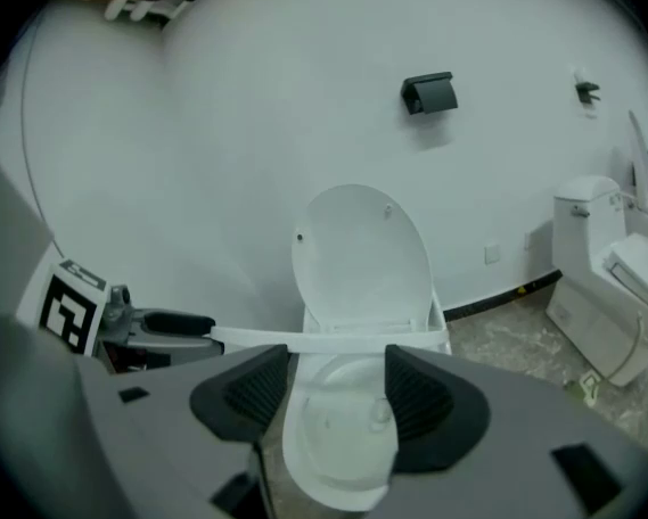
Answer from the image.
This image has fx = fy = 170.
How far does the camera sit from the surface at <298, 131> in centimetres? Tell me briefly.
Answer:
Looking through the camera, the surface at <298, 131> is about 60.1 cm away.
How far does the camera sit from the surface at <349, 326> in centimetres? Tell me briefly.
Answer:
Looking through the camera, the surface at <349, 326> is about 48.9 cm away.
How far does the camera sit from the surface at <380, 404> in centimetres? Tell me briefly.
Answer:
Looking through the camera, the surface at <380, 404> is about 47.1 cm away.
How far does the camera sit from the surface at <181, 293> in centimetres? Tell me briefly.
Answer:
Looking through the camera, the surface at <181, 293> is about 59.6 cm away.
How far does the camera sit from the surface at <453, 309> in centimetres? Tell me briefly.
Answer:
Looking through the camera, the surface at <453, 309> is about 75.4 cm away.
